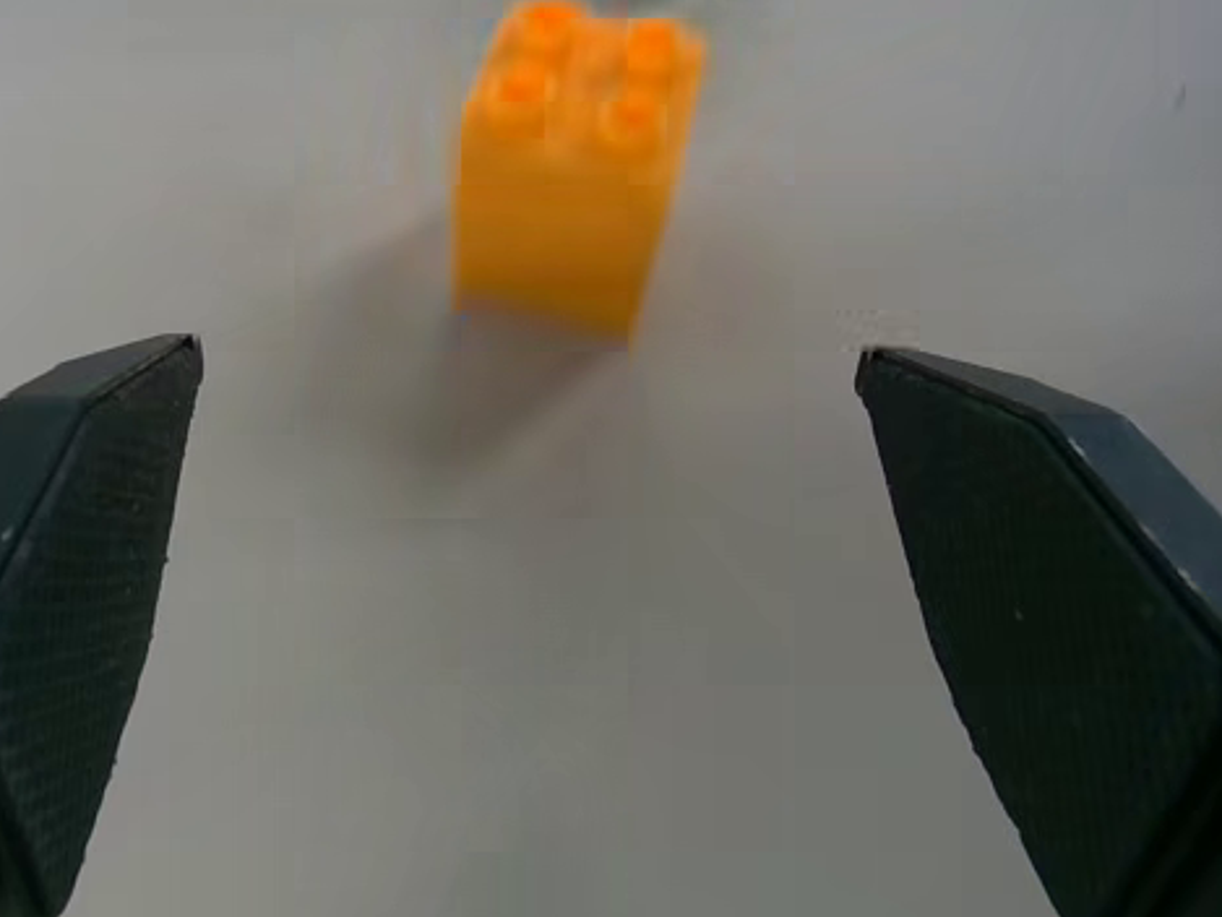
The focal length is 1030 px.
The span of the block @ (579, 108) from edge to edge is 32mm.
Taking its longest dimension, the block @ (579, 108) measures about 48mm.
